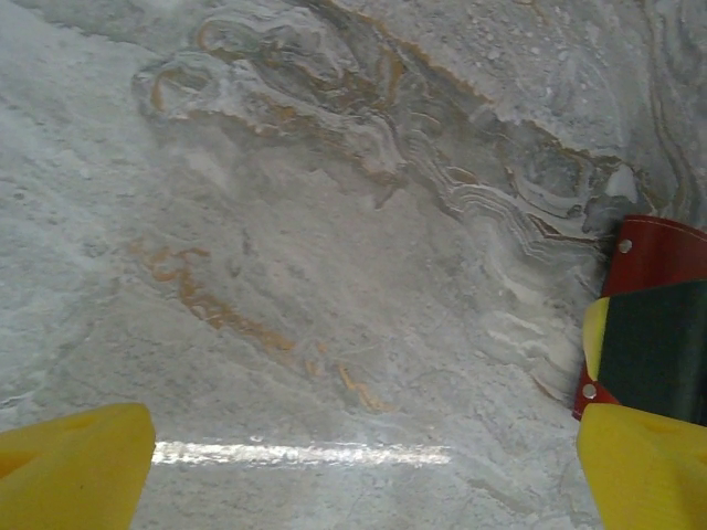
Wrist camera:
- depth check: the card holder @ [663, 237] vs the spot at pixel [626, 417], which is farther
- Depth comparison of the card holder @ [663, 237] and the spot at pixel [626, 417]: the farther is the card holder @ [663, 237].
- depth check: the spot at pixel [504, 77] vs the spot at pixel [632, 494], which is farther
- Depth comparison of the spot at pixel [504, 77] and the spot at pixel [632, 494]: the farther is the spot at pixel [504, 77].
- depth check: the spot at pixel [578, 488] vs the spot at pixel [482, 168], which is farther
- Depth comparison of the spot at pixel [578, 488] and the spot at pixel [482, 168]: the farther is the spot at pixel [578, 488].
